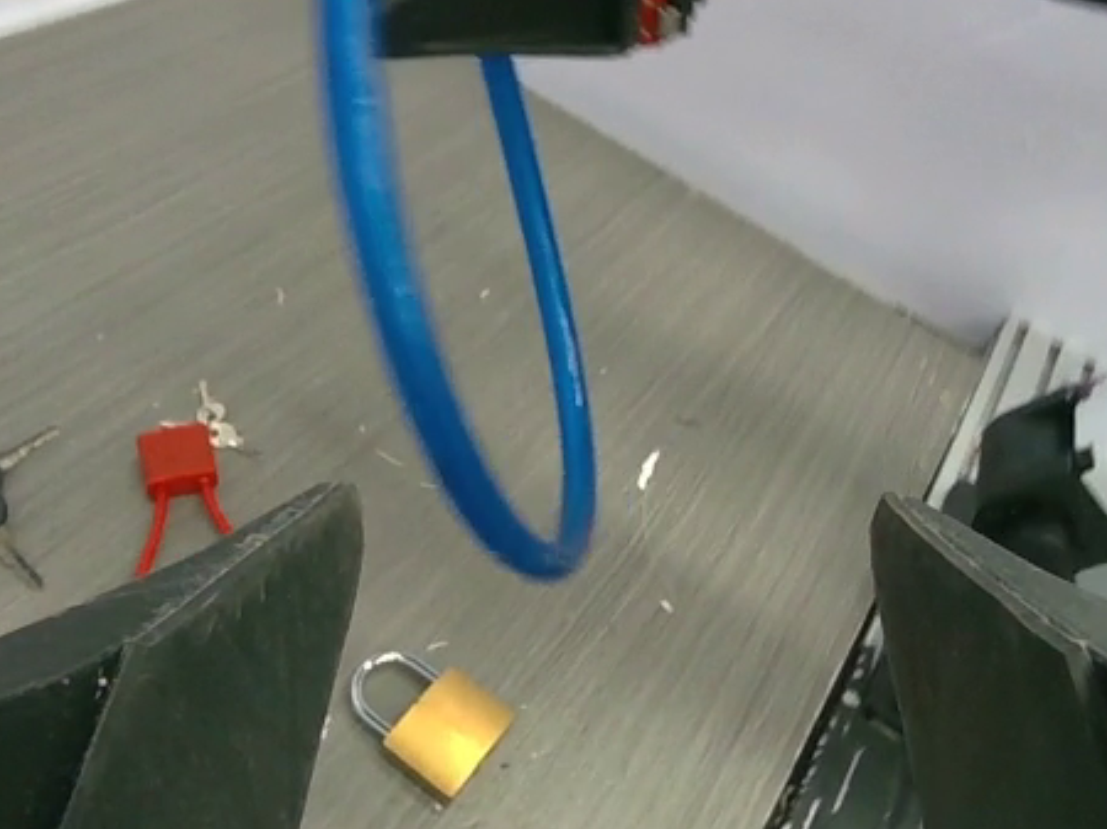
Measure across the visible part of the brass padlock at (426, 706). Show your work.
Physical size ≈ 4.5 cm
Opposite edges: (389, 753), (455, 671)
Size in pixels = √((455 - 389)² + (753 - 671)²) = 105 px
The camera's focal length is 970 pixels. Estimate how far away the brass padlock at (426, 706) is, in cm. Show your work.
Depth = focal length × physical size / size in pixels = 970 × 4.5 / 105 = 41.6 cm
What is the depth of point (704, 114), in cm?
81.7
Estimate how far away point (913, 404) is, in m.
0.69
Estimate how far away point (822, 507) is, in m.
0.60
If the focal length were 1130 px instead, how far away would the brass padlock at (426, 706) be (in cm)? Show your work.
Depth = focal length × physical size / size in pixels = 1130 × 4.5 / 105 = 48.4 cm
